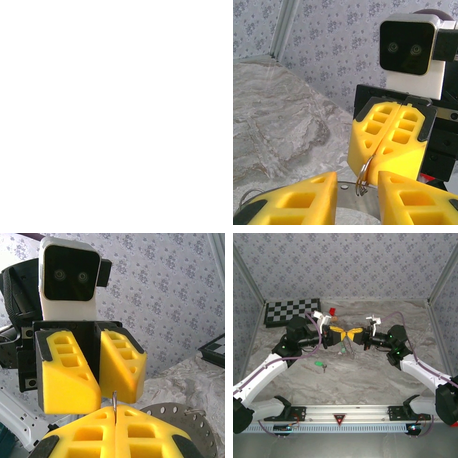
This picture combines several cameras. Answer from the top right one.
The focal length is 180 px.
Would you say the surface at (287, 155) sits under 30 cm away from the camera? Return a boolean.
false

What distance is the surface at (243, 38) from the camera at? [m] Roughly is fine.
0.67

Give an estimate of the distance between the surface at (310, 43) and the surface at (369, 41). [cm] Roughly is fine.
25

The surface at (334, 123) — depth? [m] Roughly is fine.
0.65

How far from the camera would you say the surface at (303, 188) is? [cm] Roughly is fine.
7

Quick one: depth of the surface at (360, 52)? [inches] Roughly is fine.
28

